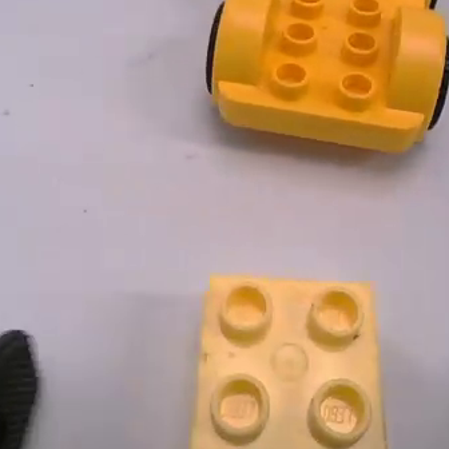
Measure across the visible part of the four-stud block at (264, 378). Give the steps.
Real size ≈ 3.1 cm
Endpoints: (197, 378), (380, 378)
Size in the image = 380 - 197 = 183 px
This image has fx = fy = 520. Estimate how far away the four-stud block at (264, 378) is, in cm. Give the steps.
Depth = focal length · real size / size in the image = 520 · 3.1 / 183 = 8.8 cm
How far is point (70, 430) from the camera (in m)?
0.10
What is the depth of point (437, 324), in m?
0.12
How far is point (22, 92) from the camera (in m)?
0.15
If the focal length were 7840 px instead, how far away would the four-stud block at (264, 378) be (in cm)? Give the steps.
Depth = focal length · real size / size in the image = 7840 · 3.1 / 183 = 132.8 cm
